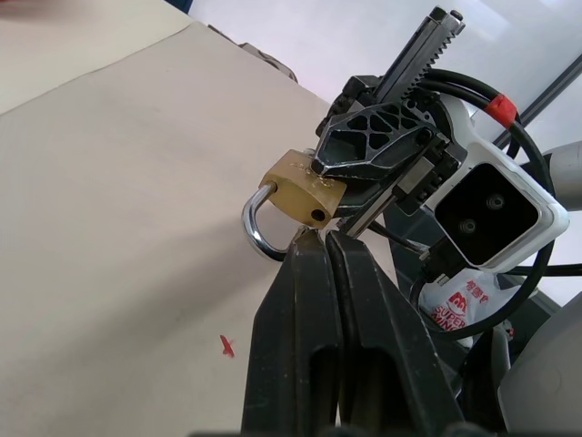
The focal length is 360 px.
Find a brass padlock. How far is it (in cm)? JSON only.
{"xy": [307, 196], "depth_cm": 12.6}
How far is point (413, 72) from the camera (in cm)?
15.0
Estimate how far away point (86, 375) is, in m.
0.176
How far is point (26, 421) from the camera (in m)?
0.153
